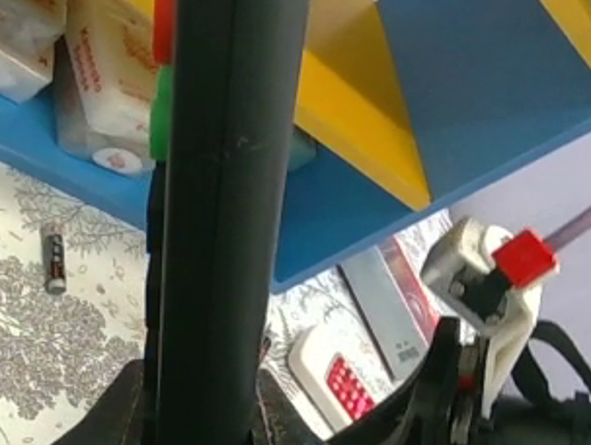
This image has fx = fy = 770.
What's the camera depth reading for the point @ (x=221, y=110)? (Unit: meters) The camera is 0.075 meters from the point @ (x=221, y=110).
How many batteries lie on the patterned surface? One
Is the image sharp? No, it's a bit soft
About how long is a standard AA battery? A standard AA battery is about 5 centimetres long.
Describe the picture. A dark bar crosses the view in front of a blue and yellow shelf holding packages, above a surface with a black-and-white tree pattern where a battery and a white object with red buttons lie.
